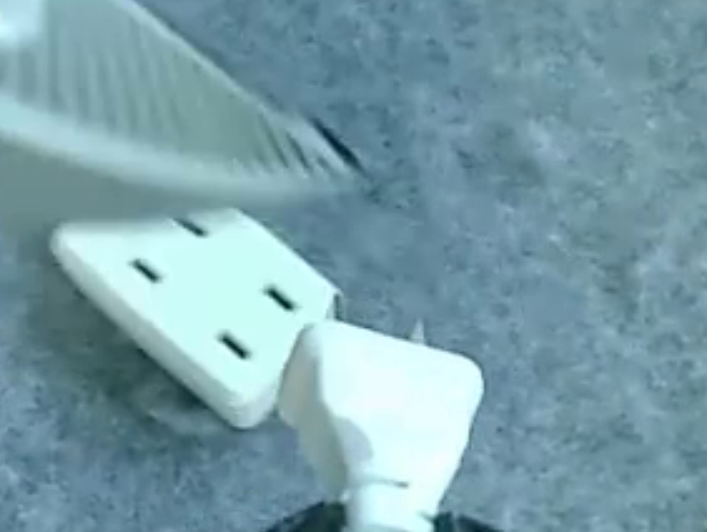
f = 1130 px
- i need the depth for pixel [13, 412]
I need it in mm. Format: JSON
- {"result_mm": 229}
- Estimate how far from the lens pixel [3, 332] is. I need it in mm. Format: JSON
- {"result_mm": 235}
- Estimate the camera's range to pixel [407, 176]. I need it in mm. Format: JSON
- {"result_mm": 250}
- Work out how far pixel [467, 252] is from the camera's viewpoint. I need it in mm. Format: JSON
- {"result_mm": 245}
- Pick the farther one: pixel [625, 31] or pixel [66, 410]. Format: JSON
- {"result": "pixel [625, 31]"}
